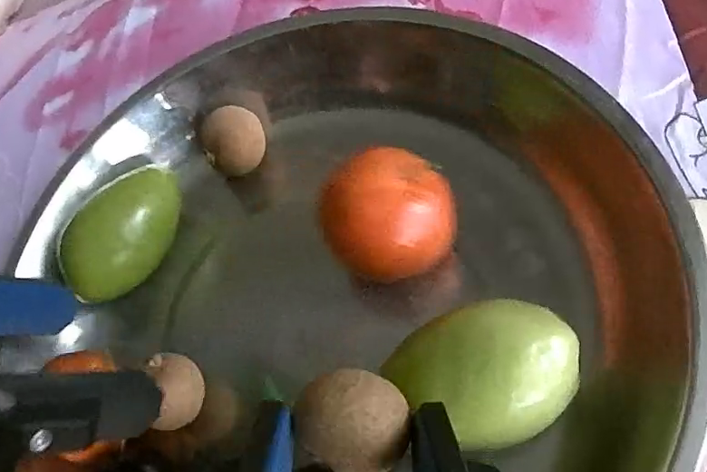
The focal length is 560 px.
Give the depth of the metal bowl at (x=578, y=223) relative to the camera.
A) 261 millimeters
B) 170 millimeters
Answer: B
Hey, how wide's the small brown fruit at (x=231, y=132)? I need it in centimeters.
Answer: 2.4 centimeters.
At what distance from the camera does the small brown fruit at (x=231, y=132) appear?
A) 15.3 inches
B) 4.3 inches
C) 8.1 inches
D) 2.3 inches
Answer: C
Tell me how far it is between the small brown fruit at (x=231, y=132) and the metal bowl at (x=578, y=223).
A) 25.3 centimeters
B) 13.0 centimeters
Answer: B
